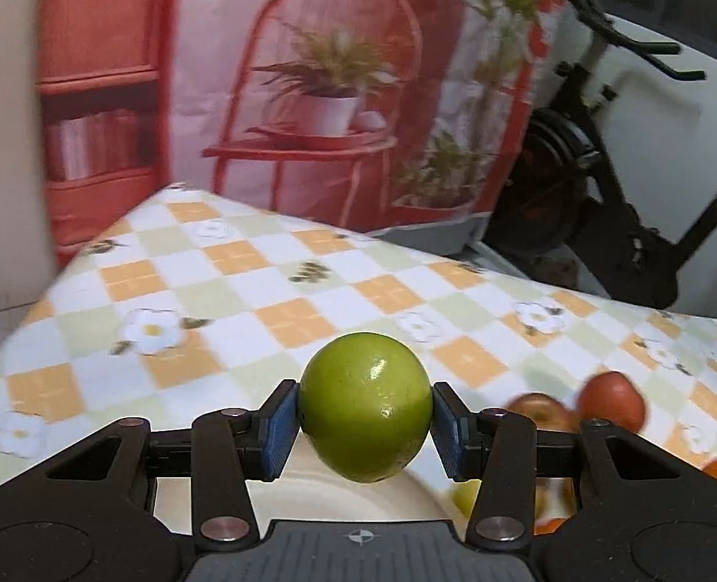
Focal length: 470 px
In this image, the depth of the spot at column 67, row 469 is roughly 73 millimetres.
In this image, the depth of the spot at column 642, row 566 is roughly 45 millimetres.
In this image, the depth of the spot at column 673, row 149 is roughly 1237 millimetres.
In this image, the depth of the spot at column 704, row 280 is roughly 1252 millimetres.
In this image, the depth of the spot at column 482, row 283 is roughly 532 millimetres.
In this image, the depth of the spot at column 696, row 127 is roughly 1150 millimetres.
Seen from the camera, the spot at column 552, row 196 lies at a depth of 1365 millimetres.
